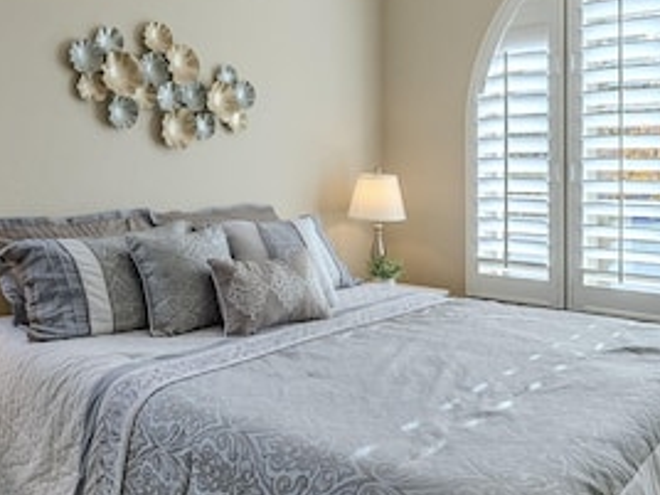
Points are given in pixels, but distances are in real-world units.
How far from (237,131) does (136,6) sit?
0.78 m

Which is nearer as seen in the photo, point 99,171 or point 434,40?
point 99,171

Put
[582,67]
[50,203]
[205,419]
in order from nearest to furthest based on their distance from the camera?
[205,419] → [50,203] → [582,67]

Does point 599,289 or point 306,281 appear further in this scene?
point 599,289

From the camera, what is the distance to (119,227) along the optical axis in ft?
9.37

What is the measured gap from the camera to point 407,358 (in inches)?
83.9

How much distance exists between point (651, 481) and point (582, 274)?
205 centimetres

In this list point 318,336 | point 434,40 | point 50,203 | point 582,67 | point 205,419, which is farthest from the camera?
point 434,40

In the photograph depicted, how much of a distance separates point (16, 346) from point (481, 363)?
1.42m

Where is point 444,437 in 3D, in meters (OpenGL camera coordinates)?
(0.24, -0.39, -1.54)

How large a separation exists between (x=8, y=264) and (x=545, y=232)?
8.19 ft

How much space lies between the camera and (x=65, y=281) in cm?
235

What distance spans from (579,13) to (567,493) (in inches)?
107

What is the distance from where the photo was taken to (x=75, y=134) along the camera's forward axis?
2892 mm

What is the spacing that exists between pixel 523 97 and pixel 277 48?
51.6 inches

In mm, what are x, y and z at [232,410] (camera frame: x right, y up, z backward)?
(-221, -362, -1680)

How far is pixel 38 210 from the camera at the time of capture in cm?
280

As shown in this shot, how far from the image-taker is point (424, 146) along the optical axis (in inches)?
164

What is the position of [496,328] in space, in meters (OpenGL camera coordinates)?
(0.57, -0.27, -2.49)

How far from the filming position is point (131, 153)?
3106mm

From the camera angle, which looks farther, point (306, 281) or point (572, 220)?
point (572, 220)

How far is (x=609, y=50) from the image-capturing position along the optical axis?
3315 millimetres

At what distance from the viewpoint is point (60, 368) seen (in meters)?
2.06
